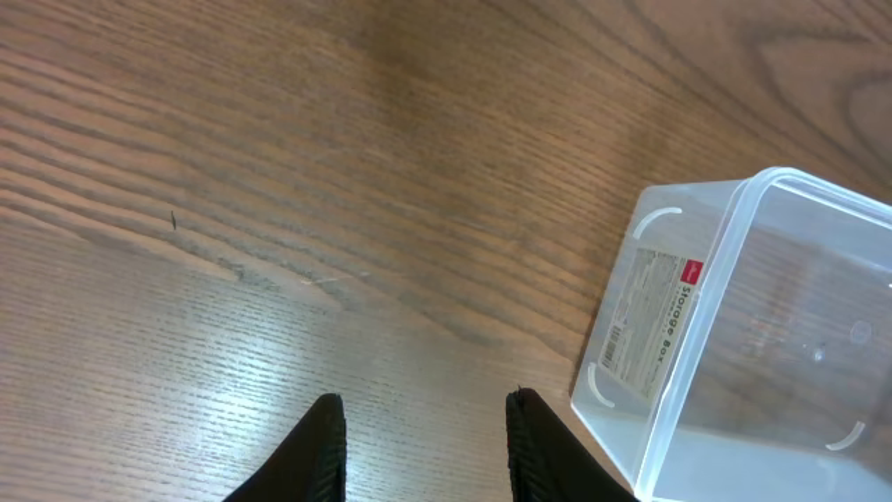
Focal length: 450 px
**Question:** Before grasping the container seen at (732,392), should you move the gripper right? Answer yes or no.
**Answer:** Yes.

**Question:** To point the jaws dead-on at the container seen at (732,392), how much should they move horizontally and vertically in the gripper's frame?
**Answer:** 21.9 cm right, then 17.7 cm down.

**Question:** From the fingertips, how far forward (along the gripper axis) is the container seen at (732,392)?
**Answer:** About 19.3 cm.

